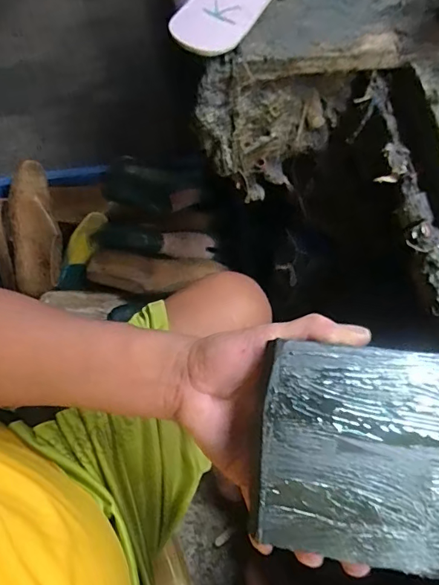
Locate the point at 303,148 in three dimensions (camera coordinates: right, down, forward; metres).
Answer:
(0.092, -0.158, 0.538)

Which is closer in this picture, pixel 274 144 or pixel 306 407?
pixel 306 407

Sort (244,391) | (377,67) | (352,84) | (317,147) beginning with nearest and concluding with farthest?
1. (244,391)
2. (377,67)
3. (352,84)
4. (317,147)

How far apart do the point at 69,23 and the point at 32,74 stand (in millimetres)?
239

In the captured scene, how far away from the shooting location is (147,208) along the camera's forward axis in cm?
91.6

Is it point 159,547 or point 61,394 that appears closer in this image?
point 61,394

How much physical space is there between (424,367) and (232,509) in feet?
2.416

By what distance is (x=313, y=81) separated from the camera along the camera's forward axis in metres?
0.463

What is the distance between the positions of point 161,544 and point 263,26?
52.2 cm

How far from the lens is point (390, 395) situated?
0.279 metres

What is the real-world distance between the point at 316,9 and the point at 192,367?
33.6 cm

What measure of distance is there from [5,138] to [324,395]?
1.218m

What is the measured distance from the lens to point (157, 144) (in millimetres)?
1376

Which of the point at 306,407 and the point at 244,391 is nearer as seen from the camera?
the point at 306,407

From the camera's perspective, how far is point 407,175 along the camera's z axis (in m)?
0.422

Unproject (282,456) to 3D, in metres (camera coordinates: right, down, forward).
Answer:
(0.036, 0.096, 0.269)

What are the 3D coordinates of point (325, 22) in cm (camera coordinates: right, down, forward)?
(8.9, -23.2, 42.4)

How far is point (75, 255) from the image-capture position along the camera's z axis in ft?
2.772

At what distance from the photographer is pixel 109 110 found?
132.7cm

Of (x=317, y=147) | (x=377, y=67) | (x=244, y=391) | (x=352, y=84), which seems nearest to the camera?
(x=244, y=391)

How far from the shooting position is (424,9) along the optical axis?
43.8 centimetres

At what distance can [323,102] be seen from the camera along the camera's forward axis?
0.488 m

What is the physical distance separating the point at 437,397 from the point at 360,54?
0.984 feet
